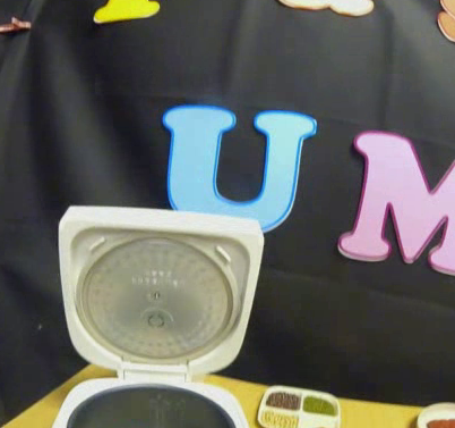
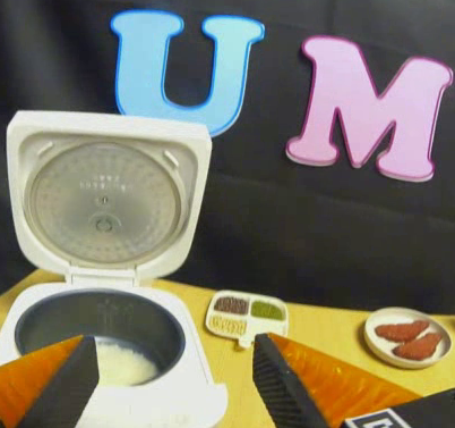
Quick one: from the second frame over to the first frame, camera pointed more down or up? up
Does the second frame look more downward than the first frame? yes
